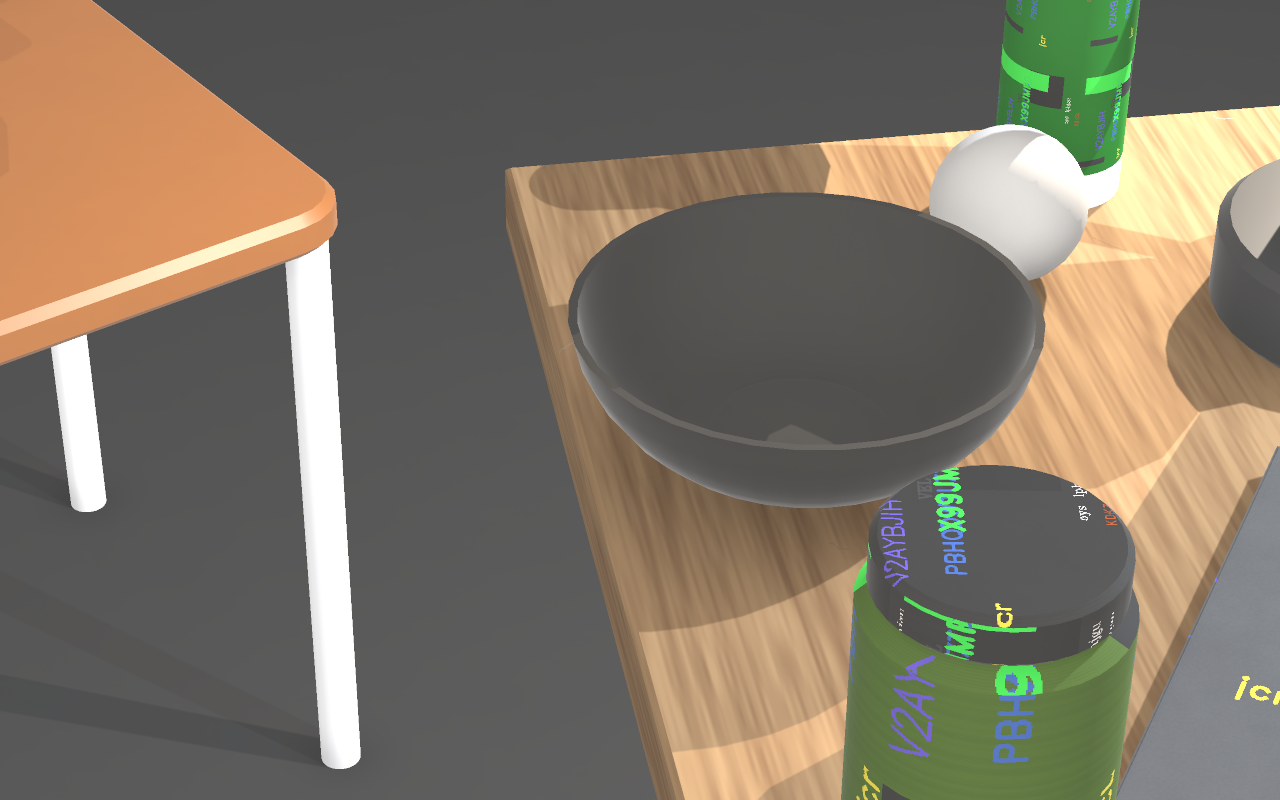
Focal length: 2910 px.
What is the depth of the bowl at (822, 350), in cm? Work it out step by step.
Physical span ≈ 14.8 cm
Edges: (576, 350), (1041, 350)
Apparent span = 1041 - 576 = 465 px
Distance from the camera = focal length · physical span / apparent span = 2910 · 14.8 / 465 = 92.6 cm
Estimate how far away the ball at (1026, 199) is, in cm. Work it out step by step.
Physical span ≈ 5.5 cm
Edges: (951, 149), (1081, 236)
Apparent span = √((1081 - 951)² + (236 - 149)²) = 156 px
Distance from the camera = focal length · physical span / apparent span = 2910 · 5.5 / 156 = 102.6 cm
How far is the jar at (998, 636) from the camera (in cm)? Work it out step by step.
Physical span ≈ 6.8 cm
Edges: (851, 628), (1136, 645)
Apparent span = √((1136 - 851)² + (645 - 628)²) = 286 px
Distance from the camera = focal length · physical span / apparent span = 2910 · 6.8 / 286 = 69.2 cm
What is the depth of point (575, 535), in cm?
230.1
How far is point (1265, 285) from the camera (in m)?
0.99
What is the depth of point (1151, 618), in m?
0.90
